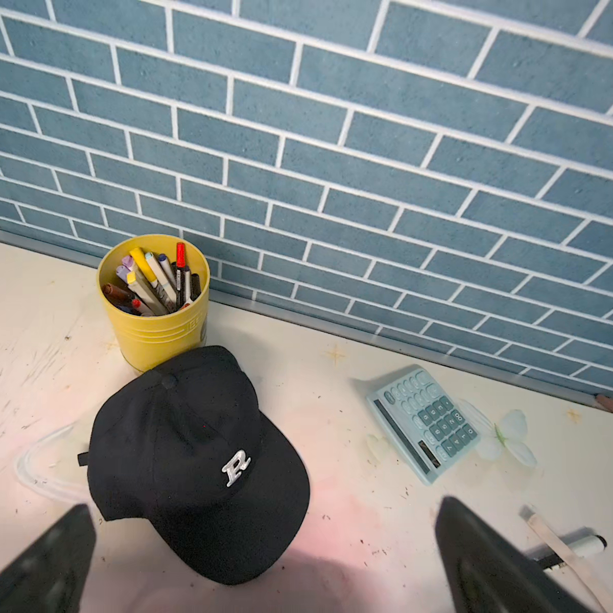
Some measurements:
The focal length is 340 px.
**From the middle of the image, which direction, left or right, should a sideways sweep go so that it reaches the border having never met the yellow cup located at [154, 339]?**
Right.

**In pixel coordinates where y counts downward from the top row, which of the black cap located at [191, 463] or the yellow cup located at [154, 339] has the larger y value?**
The black cap.

